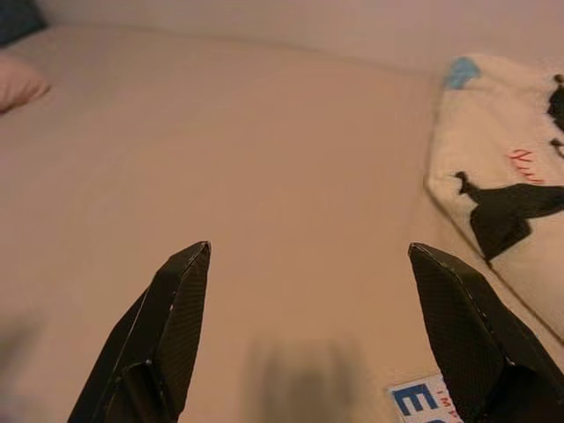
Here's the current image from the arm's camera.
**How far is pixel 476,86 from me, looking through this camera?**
62cm

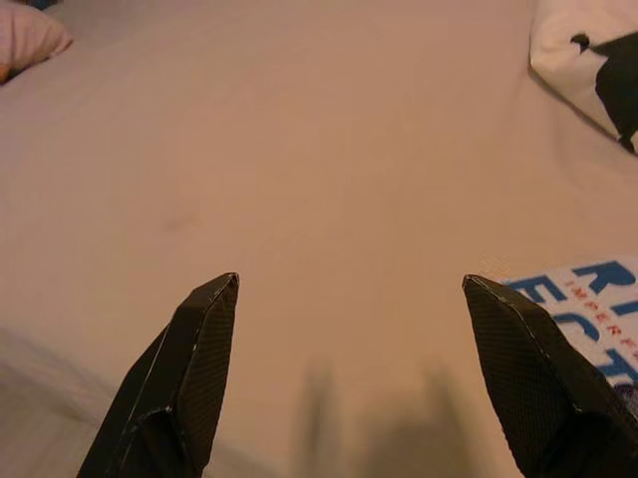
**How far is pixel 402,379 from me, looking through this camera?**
23cm

